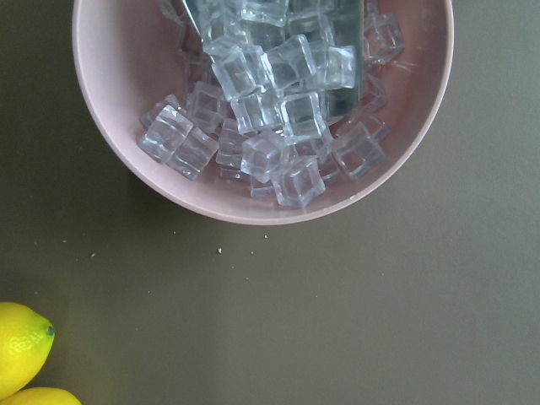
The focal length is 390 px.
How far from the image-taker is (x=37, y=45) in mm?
300

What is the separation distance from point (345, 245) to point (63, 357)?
24.1 centimetres

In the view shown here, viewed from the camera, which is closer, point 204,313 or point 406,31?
point 406,31

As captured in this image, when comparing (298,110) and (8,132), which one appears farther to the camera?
(8,132)

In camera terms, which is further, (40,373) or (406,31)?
(40,373)

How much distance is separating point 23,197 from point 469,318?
0.37 meters

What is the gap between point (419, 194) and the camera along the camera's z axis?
0.31 meters

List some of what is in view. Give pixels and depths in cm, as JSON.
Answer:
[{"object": "pink bowl", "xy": [252, 202], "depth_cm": 24.6}]

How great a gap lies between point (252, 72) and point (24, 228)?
223 mm

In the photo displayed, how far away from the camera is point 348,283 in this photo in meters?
0.31

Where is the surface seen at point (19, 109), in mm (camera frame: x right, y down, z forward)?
(-195, -71, 301)

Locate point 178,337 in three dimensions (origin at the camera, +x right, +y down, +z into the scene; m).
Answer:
(-0.074, 0.109, 0.310)

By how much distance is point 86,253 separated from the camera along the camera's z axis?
0.31m

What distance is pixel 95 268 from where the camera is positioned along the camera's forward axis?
30.7cm

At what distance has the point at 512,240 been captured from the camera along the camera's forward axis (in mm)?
310

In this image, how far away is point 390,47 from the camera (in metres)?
0.25

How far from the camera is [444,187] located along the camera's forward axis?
0.31 meters

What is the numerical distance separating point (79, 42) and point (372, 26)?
173mm
